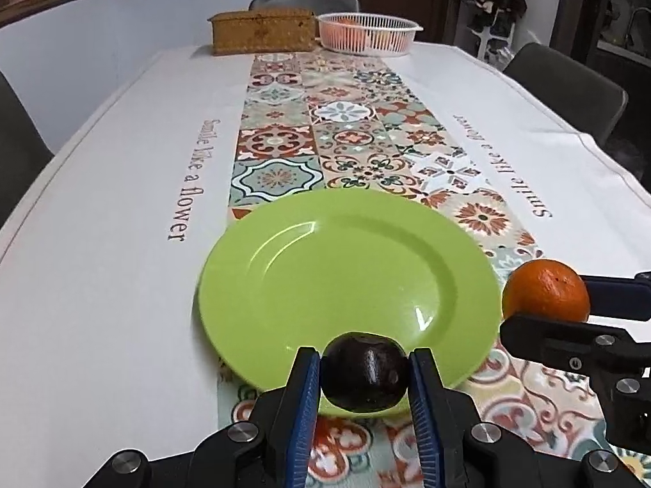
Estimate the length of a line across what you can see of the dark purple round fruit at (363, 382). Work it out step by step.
True span ≈ 2.6 cm
Endpoints: (363, 417), (365, 332)
Span in pixels = √((365 − 363)² + (417 − 332)²) = 85 px
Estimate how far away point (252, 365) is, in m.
0.221
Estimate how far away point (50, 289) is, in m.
0.263
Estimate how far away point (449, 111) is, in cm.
59.9
